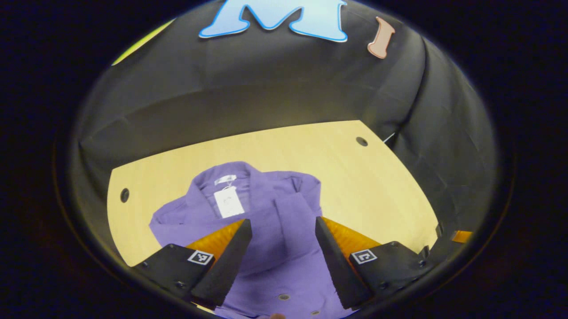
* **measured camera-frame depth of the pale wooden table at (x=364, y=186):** 15.0 inches
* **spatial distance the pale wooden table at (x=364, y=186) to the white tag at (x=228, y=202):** 14.9 inches
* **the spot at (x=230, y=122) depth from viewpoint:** 15.6 inches
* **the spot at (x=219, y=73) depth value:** 10.1 inches
